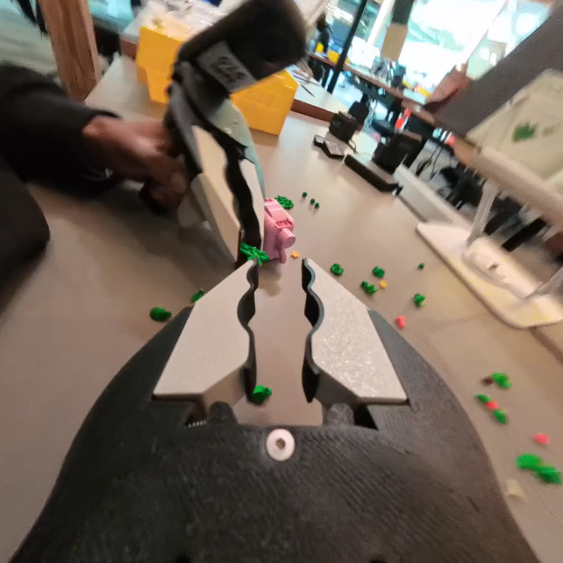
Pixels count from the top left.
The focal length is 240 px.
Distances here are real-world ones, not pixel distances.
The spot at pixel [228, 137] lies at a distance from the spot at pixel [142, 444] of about 8.6 in.
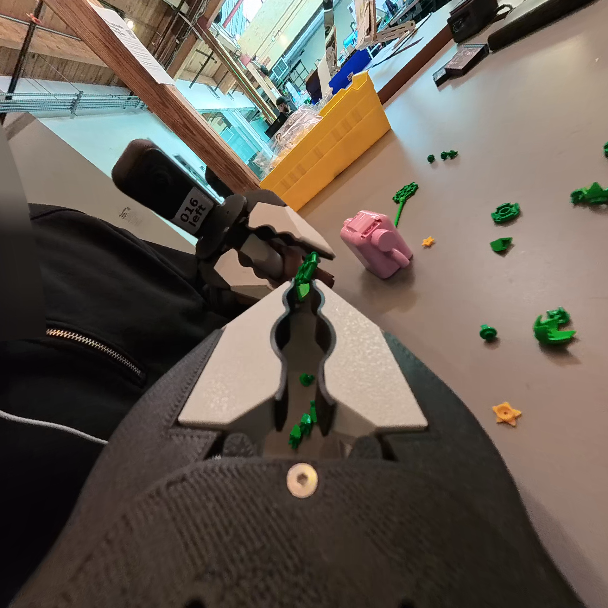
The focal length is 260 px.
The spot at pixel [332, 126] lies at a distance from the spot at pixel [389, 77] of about 15.7 in.
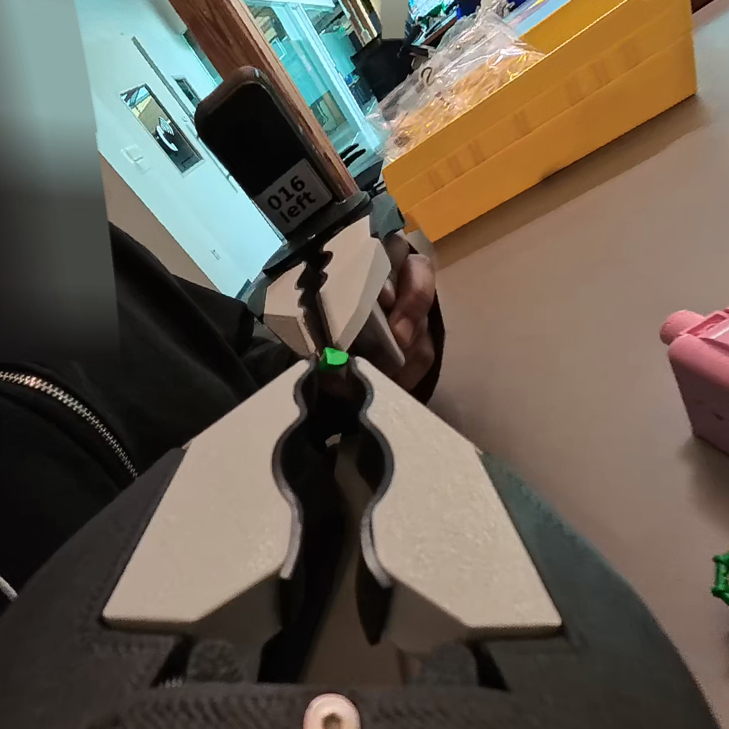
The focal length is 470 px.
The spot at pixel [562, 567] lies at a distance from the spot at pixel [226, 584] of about 2.0 in.
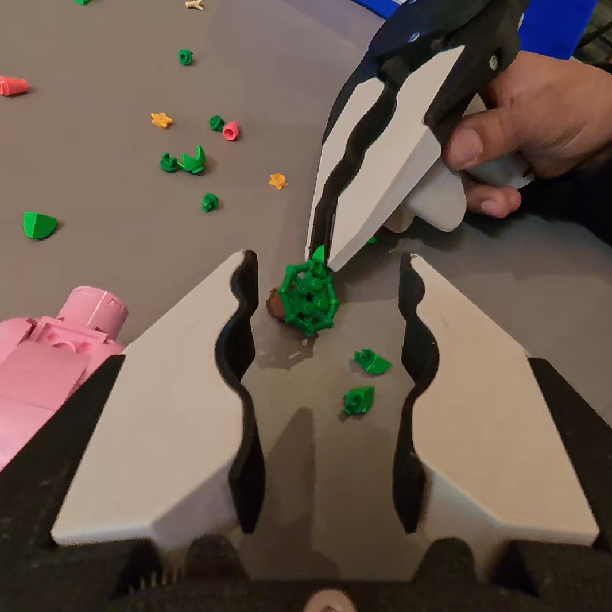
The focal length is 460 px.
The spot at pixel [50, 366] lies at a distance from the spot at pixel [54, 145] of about 5.5 in.
